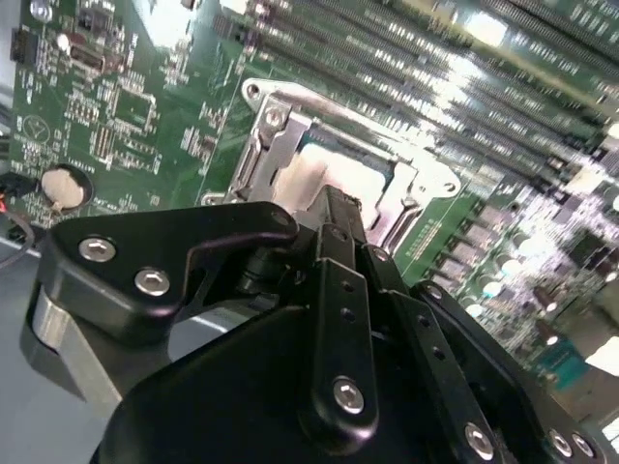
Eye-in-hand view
Input: Point (496, 129) vs point (583, 332): is the first one nearer the camera? Reply YES or NO.
Output: YES
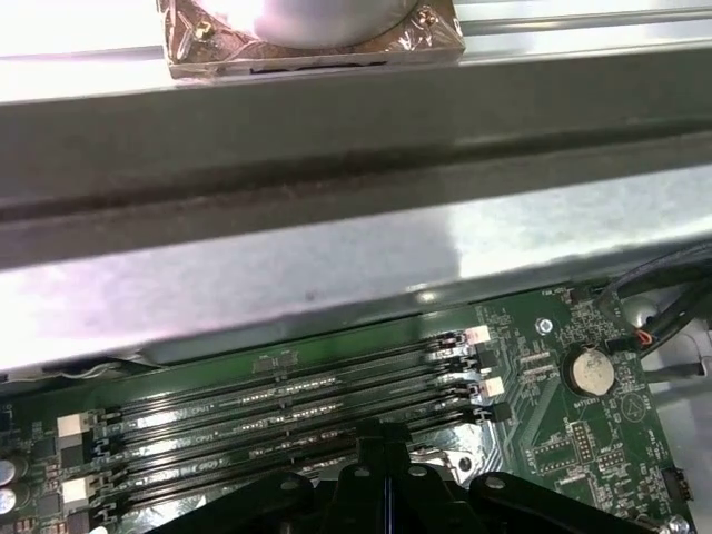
Input: Point (94, 66) vs point (396, 313): is the first one nearer the camera? Reply YES or NO.
Output: NO
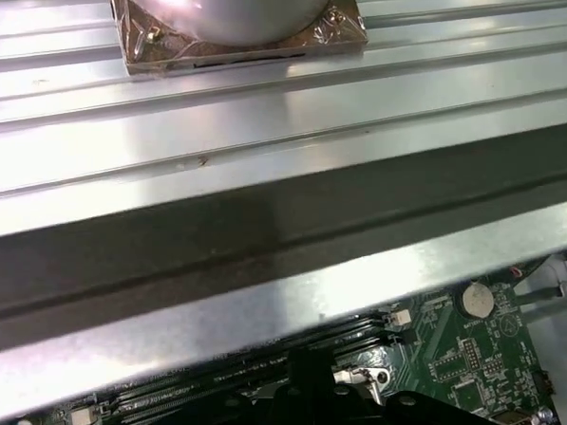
Input: Point (17, 57) vs point (399, 412): is the first one nearer the camera? Reply YES or NO.
Output: NO
